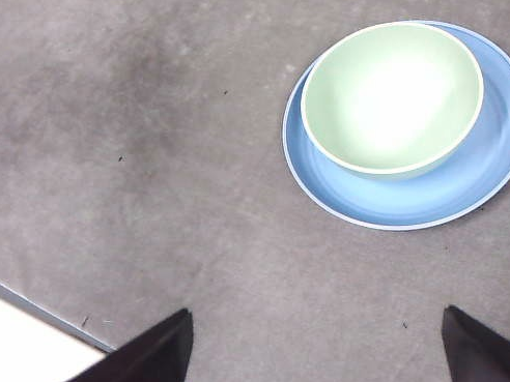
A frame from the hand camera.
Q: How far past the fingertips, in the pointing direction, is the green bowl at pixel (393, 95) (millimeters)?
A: Around 327 mm to go.
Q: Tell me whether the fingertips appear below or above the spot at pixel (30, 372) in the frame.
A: The fingertips appear above the spot at pixel (30, 372) in the frame.
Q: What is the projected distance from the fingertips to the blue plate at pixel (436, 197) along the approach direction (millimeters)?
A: Roughly 246 mm ahead of the tips.
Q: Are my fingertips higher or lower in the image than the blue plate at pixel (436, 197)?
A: In the image, the fingertips appear lower than the blue plate at pixel (436, 197).
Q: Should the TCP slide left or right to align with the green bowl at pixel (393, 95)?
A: Pretty sure it's right.
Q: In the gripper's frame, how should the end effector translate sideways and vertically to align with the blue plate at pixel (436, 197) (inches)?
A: It's 3.7 in right and 2.1 in down.
